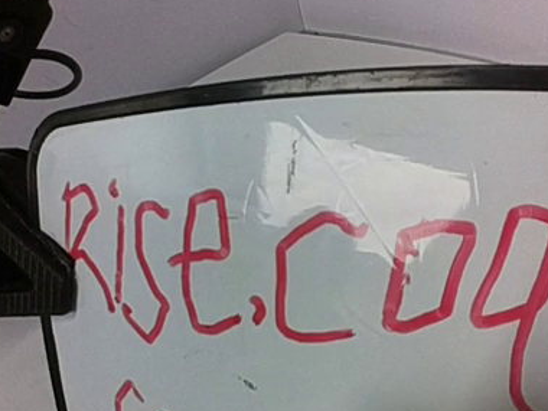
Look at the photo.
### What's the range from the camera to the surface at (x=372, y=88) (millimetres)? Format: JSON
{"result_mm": 110}

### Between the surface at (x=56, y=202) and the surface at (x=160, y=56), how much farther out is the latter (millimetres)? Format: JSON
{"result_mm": 496}

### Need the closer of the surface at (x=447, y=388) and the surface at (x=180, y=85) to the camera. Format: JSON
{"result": "surface at (x=447, y=388)"}

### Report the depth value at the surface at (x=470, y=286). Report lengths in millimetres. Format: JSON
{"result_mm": 103}

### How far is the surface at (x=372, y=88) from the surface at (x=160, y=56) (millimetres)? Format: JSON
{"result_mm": 604}

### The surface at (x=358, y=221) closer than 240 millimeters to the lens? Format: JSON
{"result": true}

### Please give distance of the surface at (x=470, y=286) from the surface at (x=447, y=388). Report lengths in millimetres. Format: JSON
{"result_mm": 26}

